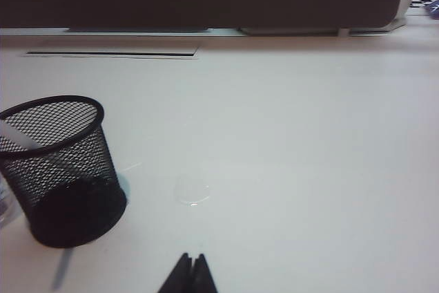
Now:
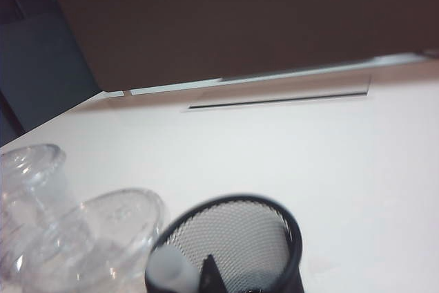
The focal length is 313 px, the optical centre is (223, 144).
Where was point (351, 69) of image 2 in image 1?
[187, 36]
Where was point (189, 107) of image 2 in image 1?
[27, 52]
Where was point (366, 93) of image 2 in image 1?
[192, 55]
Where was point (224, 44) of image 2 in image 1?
out of view
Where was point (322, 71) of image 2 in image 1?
[163, 34]
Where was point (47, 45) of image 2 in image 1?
out of view
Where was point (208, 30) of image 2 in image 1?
out of view
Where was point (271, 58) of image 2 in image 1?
[116, 14]
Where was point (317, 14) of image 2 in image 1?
out of view
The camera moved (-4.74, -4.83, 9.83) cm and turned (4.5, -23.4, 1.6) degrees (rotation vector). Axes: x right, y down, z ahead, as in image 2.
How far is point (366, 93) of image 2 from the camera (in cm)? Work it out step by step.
Match in image 1: (192, 55)
Lens distortion: small
Corrected for the turn = (192, 55) rotated by (-4.5, 23.4, -1.6) degrees = (320, 77)
Shift in x = 320 - 366 = -46 px
Pixels from centre = 320 - 223 = 97 px
Depth = (focal length × move right - pixels from centre × move ahead) / shift = (313 × (-4.74) - 97 × 9.83) / (-46) = (-1483.62 - 953.51) / (-46) = -2437.13 / (-46) = 53.0 cm
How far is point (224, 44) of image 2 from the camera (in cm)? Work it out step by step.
Match in image 1: out of view, so can't triangulate
Depth by eye ≈ 74.5 cm
